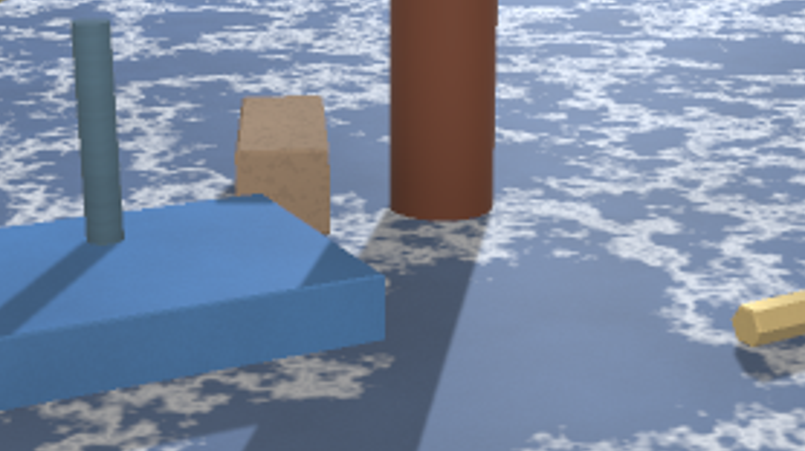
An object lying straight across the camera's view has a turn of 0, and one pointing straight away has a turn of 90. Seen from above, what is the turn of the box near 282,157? About 86°.
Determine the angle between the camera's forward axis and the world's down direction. About 73°.
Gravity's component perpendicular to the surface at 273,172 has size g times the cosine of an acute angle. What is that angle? About 90°.
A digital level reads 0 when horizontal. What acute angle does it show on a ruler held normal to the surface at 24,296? About 90°.
